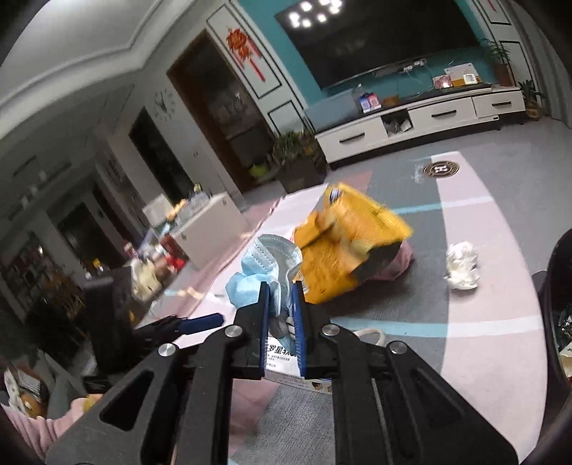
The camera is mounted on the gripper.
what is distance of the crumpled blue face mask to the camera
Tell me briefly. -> Maybe 14.4 centimetres.
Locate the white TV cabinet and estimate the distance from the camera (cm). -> (422, 123), 131.3 centimetres
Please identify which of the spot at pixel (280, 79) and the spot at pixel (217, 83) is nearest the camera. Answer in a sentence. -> Pretty sure it's the spot at pixel (280, 79).
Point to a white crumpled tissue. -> (463, 265)
